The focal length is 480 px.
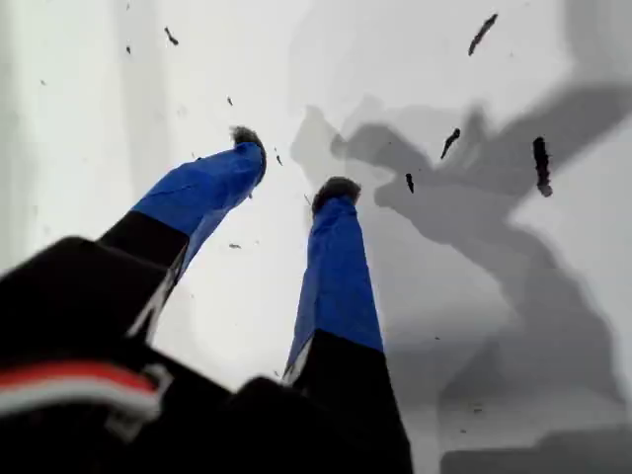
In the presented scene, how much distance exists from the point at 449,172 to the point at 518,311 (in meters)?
0.049

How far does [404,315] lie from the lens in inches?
6.98

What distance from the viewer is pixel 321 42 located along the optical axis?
16.5cm

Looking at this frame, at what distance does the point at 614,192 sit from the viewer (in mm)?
129

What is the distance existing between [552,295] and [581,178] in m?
0.036

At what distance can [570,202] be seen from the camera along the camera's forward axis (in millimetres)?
136

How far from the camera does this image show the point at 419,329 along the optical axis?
0.576 ft

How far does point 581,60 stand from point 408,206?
64 mm

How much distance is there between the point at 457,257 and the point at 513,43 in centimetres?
6.5

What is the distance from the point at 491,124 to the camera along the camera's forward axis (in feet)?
0.465

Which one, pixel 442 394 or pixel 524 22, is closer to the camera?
pixel 524 22

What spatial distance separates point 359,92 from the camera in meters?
0.162

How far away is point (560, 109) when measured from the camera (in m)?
0.131

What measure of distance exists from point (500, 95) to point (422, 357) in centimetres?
9.4

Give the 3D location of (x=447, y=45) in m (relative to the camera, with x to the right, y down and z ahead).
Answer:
(0.039, -0.056, 0.142)

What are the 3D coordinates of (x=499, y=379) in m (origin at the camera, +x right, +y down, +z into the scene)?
(0.063, 0.048, 0.164)

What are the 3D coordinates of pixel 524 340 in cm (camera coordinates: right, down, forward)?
(6.7, 3.3, 15.5)

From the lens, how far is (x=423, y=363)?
0.179 m

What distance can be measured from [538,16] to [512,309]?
0.280 ft
